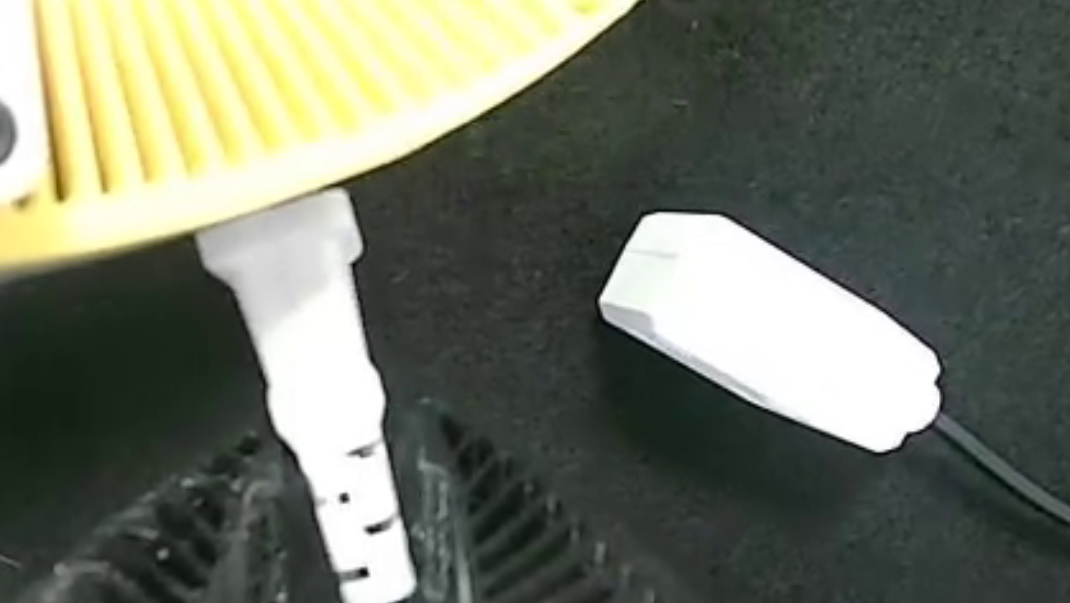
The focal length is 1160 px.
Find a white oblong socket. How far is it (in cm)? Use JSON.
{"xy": [767, 335], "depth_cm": 17.6}
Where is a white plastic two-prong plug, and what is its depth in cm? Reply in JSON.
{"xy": [315, 335], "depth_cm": 11.3}
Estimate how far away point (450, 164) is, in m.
0.20
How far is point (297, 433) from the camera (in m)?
0.12
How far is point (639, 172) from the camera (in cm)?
20.4
